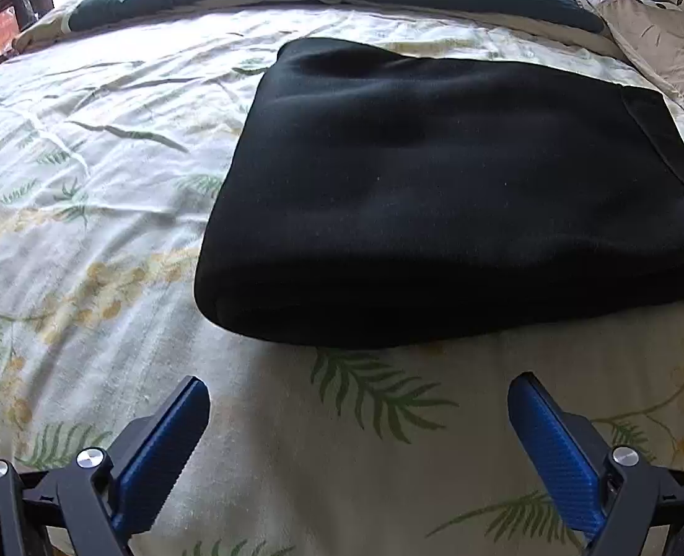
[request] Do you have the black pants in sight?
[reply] yes
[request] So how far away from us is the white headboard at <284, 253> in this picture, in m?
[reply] can't see any white headboard
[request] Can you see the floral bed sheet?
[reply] yes
